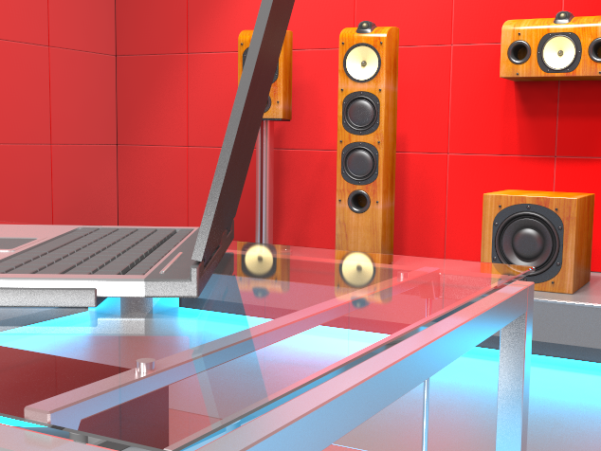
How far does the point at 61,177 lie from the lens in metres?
4.54

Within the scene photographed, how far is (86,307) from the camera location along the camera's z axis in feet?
1.89

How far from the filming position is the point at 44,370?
0.42 meters

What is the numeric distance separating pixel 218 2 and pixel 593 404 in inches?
114

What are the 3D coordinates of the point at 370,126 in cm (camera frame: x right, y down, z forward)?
(29, -41, 350)

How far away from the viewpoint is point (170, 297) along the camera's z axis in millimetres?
576

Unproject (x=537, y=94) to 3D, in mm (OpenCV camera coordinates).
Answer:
(1051, -582, 3682)

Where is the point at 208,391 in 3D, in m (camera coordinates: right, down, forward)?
(-0.04, 0.08, 0.39)

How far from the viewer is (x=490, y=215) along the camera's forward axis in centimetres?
321

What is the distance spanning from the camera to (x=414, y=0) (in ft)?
12.9

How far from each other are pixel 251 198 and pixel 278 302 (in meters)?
3.88

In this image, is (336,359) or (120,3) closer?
(336,359)

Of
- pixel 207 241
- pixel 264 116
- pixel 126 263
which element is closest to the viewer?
pixel 207 241

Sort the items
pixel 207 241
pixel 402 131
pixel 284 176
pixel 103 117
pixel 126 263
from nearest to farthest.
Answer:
pixel 207 241 < pixel 126 263 < pixel 402 131 < pixel 284 176 < pixel 103 117

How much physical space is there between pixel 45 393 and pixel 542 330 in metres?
2.78

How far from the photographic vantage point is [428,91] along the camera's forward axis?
12.9 ft

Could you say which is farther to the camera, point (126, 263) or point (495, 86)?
point (495, 86)

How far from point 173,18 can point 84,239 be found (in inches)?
158

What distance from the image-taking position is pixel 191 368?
43cm

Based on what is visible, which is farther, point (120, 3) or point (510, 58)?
point (120, 3)

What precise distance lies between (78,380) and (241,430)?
0.28ft

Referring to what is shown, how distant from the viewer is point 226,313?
56cm

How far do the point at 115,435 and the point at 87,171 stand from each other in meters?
4.52
